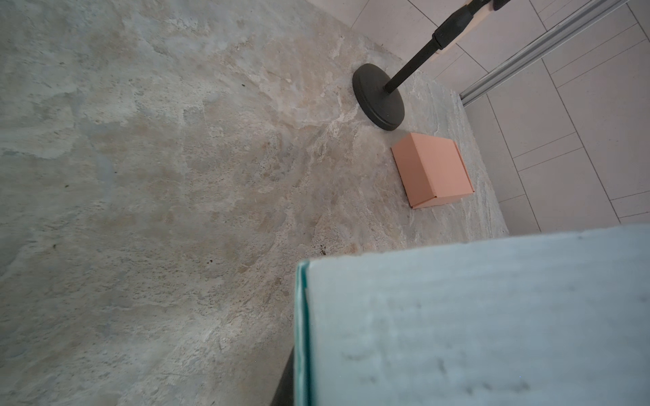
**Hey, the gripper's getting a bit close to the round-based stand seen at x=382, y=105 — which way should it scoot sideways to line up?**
right

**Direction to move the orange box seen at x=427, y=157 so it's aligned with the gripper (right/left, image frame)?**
left

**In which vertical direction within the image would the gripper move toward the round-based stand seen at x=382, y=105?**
up

